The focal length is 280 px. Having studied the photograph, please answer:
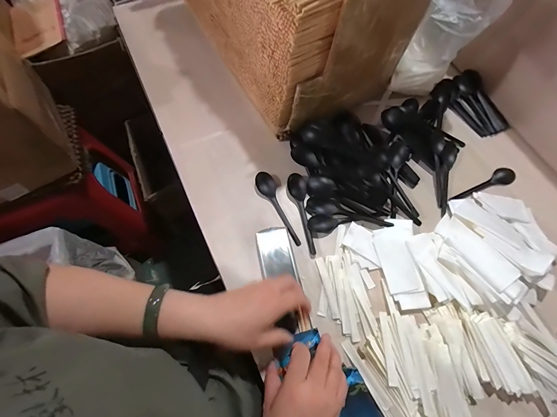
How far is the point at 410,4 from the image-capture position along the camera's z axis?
392 millimetres

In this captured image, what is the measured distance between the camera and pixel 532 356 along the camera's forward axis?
0.364 meters

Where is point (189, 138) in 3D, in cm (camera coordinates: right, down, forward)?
(-17.1, -13.5, 53.8)

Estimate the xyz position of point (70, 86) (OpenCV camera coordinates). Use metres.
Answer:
(-0.544, -0.320, 0.732)

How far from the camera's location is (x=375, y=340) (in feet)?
1.285

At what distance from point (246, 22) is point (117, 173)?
2.536ft

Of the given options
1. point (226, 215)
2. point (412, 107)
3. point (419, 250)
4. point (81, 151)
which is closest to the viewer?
point (419, 250)

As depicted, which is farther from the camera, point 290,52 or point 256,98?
point 256,98

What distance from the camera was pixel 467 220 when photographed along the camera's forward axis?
45.5 cm

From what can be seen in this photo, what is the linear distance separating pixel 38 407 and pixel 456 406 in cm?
43.8

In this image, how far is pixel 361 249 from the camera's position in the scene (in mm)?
447

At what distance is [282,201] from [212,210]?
0.127m

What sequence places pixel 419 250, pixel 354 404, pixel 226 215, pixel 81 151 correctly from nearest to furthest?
1. pixel 354 404
2. pixel 419 250
3. pixel 226 215
4. pixel 81 151

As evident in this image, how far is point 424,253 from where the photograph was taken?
0.428 m

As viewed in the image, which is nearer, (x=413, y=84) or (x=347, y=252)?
(x=347, y=252)

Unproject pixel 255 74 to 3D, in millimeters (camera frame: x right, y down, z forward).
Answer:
(-39, -228, 477)

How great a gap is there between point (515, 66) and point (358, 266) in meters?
0.460

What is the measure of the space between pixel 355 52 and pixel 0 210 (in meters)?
0.828

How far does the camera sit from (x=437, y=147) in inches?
19.88

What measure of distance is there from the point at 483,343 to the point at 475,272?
0.095 meters

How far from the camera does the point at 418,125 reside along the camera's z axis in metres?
0.522

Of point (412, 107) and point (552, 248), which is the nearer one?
point (552, 248)

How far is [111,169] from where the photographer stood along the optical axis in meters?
0.953
